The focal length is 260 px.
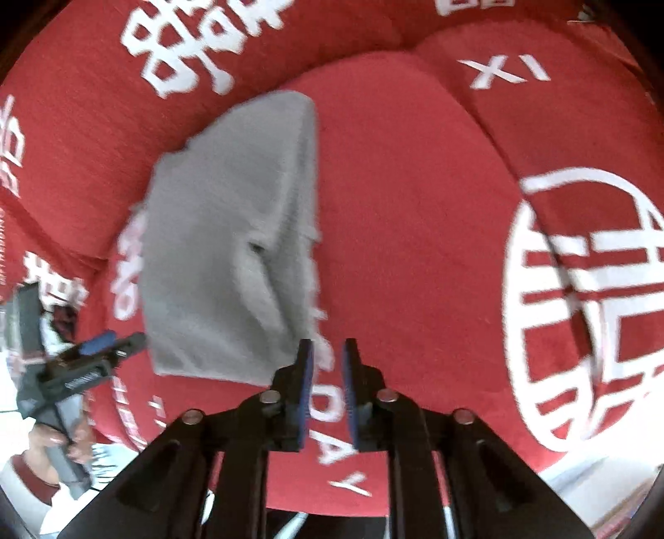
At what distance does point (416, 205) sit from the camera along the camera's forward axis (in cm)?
17.3

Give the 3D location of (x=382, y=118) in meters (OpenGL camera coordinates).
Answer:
(0.051, 0.147, -0.197)

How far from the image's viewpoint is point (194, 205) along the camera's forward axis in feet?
0.711

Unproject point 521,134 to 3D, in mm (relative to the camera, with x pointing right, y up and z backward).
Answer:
(174, 130, -152)

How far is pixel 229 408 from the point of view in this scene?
211mm

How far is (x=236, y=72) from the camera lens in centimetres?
20.4

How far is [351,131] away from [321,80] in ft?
0.342

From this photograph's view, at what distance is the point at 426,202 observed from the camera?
0.562ft

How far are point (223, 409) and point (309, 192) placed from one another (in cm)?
21.7

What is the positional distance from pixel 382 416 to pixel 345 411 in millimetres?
110

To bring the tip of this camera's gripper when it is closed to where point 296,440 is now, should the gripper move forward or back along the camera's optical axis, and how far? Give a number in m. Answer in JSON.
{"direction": "back", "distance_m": 0.063}

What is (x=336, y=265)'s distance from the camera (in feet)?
0.612

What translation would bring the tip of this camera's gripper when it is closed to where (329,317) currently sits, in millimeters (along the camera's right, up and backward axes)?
(0, 9, -53)

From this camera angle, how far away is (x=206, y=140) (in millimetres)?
235

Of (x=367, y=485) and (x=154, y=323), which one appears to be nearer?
(x=367, y=485)

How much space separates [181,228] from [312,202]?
132mm

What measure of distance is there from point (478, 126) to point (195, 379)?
1.242ft

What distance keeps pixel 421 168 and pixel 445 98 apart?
4.14 inches

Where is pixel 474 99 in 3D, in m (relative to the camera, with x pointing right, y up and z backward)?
(0.147, 0.179, -0.175)

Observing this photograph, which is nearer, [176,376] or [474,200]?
[474,200]

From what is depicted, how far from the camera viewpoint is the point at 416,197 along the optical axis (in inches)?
6.87

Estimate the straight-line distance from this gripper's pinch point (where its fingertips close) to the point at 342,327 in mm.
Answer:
49

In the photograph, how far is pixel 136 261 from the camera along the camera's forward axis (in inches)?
13.91

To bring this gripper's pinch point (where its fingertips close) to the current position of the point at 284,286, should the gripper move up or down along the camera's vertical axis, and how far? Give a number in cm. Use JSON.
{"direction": "up", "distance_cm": 3.1}

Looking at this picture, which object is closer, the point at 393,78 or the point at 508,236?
the point at 508,236
